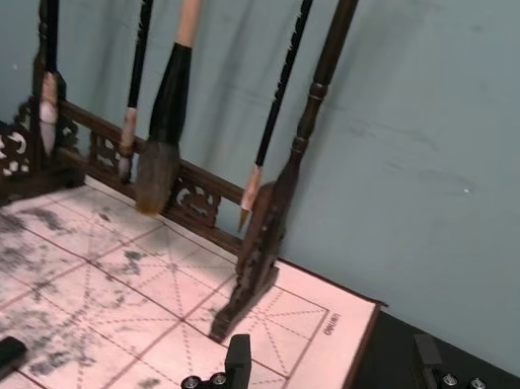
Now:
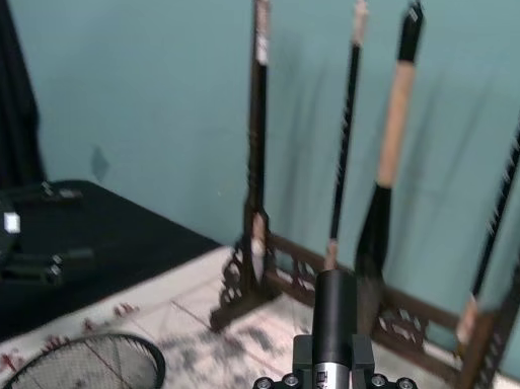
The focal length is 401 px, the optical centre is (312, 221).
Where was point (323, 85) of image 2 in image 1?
out of view
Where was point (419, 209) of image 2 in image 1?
[233, 105]
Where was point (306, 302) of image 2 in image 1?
[103, 180]
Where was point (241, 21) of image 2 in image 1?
out of view
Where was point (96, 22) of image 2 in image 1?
out of view
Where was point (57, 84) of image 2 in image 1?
out of view
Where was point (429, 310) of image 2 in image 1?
[221, 187]
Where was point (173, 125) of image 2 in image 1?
out of view
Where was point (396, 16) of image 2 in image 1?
out of view
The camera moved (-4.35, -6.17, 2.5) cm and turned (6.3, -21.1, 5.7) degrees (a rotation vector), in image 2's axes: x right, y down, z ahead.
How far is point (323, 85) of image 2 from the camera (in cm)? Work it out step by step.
Same point in image 1: out of view, so can't triangulate
Depth ≈ 43.2 cm
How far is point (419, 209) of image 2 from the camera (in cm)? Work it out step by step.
Same point in image 1: (233, 105)
Lens distortion: small
Corrected for the turn = (233, 105) rotated by (-6.3, 21.1, -5.7) degrees = (374, 153)
Parallax in y = 153 − 209 = -56 px
Pixels from centre = 153 − 221 = -68 px
Depth = (focal length × move down − pixels from centre × move ahead) ÷ parallax = (401 × (-6.17) − (-68) × 2.5) ÷ (-56) = (-2474.17 − (-170)) ÷ (-56) = -2304.17 ÷ (-56) = 41.1 cm
